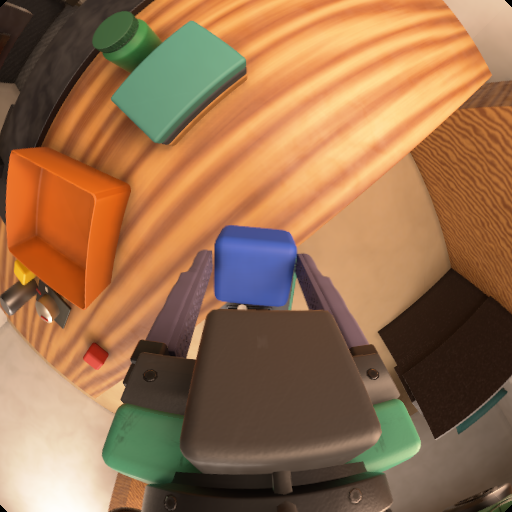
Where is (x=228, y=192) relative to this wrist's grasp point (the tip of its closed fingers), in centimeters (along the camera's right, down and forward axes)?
(-3.7, -9.2, 11.8)

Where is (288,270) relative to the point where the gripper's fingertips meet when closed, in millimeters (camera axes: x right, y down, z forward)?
(26, 7, -4)

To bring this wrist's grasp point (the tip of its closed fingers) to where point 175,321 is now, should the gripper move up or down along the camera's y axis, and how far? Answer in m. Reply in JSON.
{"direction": "down", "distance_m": 0.025}

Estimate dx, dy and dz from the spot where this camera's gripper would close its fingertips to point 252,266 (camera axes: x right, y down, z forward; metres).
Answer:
(-0.001, 0.004, -0.005)

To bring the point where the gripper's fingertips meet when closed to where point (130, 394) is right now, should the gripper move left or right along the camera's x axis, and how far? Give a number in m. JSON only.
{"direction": "left", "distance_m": 0.033}

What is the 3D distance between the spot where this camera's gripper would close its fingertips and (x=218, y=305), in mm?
221

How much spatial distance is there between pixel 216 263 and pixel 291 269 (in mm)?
59

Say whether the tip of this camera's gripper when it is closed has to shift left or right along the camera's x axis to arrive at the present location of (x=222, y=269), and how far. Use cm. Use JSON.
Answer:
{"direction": "left", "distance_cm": 2.5}

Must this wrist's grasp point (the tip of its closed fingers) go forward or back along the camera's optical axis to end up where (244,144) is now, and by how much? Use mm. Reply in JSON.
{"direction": "forward", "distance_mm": 91}

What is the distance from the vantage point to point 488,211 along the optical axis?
1.788ft

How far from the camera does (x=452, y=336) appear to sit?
34.24 inches

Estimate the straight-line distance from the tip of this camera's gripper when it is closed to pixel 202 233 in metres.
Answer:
0.166

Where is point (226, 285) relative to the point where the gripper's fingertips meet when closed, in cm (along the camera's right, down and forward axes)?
(-2.3, 2.0, 0.3)

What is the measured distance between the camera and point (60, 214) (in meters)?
0.283

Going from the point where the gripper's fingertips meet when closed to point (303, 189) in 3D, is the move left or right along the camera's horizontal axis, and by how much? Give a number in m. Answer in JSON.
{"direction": "right", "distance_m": 0.067}

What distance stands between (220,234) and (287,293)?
0.239ft

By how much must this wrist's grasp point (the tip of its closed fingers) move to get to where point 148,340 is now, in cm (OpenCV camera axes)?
(-4.0, 2.9, -9.7)

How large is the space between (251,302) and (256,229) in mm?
62

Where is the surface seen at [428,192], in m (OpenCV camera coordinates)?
(1.052, -0.387, 0.976)

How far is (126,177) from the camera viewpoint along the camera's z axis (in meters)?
0.271
